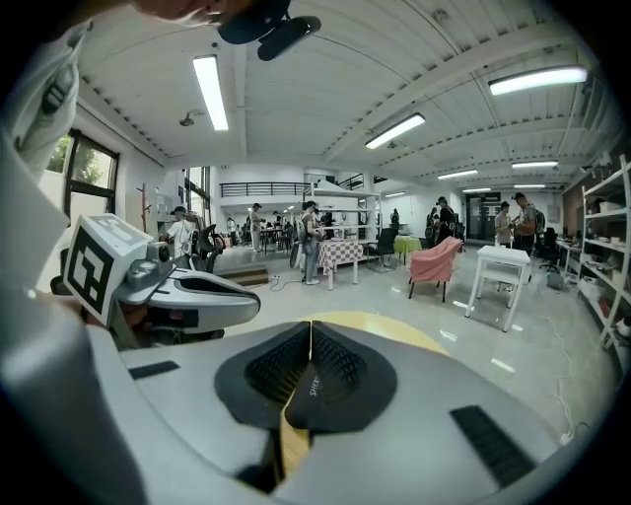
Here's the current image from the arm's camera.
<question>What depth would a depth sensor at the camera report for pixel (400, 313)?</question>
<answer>approximately 5.3 ft</answer>
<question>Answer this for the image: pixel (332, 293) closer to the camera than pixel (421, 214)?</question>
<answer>yes</answer>
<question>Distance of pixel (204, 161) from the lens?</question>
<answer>approximately 8.4 ft</answer>
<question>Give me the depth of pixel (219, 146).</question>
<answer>approximately 8.0 ft</answer>
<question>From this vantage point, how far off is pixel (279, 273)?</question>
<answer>approximately 11.1 ft</answer>
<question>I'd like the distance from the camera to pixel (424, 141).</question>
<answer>approximately 7.7 ft</answer>
